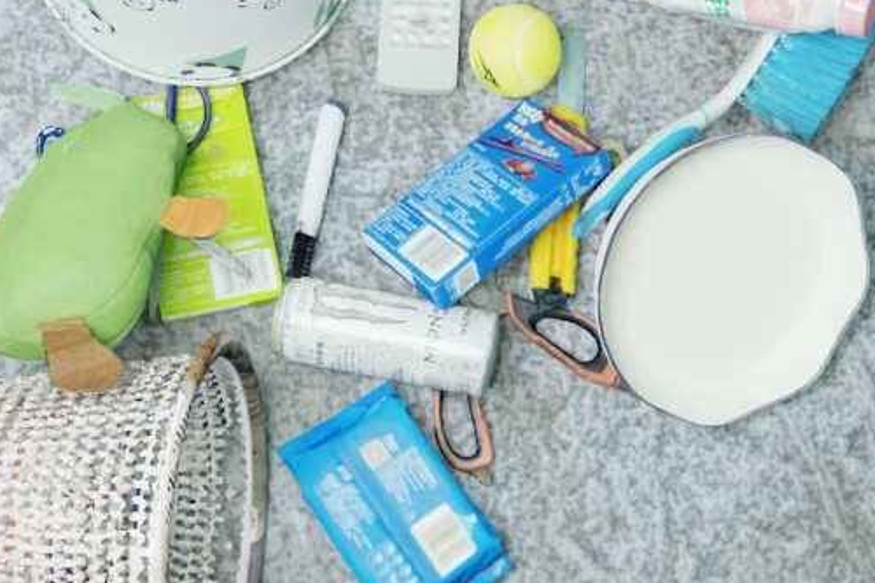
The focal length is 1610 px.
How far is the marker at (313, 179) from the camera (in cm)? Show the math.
Edges: (335, 101), (297, 278)
Real size across the line of sight: about 12.6 cm
Size in the image = sqrt((335 - 297)^2 + (278 - 101)^2) = 181 px
Distance = focal length * real size / size in the image = 1610 * 12.6 / 181 = 112.1 cm
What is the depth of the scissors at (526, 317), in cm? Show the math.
Edges: (581, 202), (455, 469)
Real size across the line of sight: about 20.5 cm
Size in the image = sqrt((581 - 455)^2 + (469 - 202)^2) = 295 px
Distance = focal length * real size / size in the image = 1610 * 20.5 / 295 = 111.9 cm
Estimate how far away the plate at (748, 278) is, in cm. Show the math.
Edges: (731, 136), (731, 423)
Real size across the line of sight: about 19.4 cm
Size in the image = 423 - 136 = 287 px
Distance = focal length * real size / size in the image = 1610 * 19.4 / 287 = 108.8 cm
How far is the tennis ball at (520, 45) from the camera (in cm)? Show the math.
Edges: (515, 3), (515, 99)
Real size across the line of sight: about 6.7 cm
Size in the image = 99 - 3 = 96 px
Distance = focal length * real size / size in the image = 1610 * 6.7 / 96 = 112.4 cm
